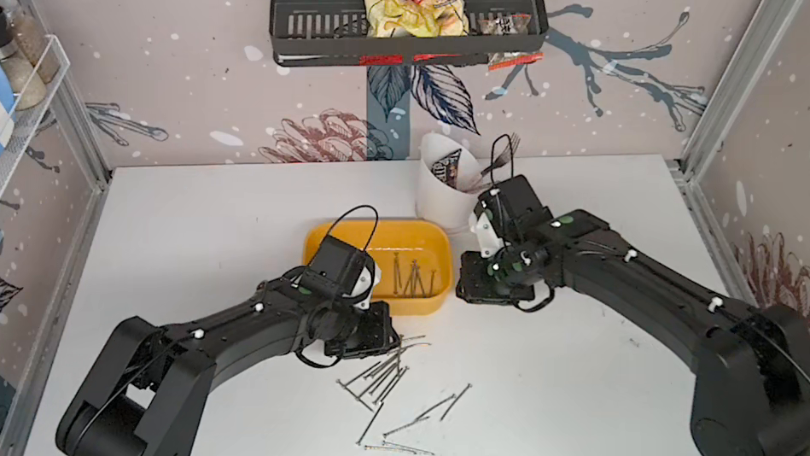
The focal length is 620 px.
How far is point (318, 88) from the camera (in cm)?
117.1
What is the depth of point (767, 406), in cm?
48.9
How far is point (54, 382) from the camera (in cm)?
95.7
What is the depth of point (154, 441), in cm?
48.2
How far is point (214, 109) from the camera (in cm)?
118.9
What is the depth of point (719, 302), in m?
0.527
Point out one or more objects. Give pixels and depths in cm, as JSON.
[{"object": "steel nail long diagonal", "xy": [419, 417], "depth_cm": 91.2}, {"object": "steel nail bottom", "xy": [393, 447], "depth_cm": 88.9}, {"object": "dark lid spice jar", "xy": [2, 26], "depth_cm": 80.1}, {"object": "metal fork in cup", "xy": [506, 153], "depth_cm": 107.7}]
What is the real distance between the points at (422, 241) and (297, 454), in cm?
40.8
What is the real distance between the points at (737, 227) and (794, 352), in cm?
73.9
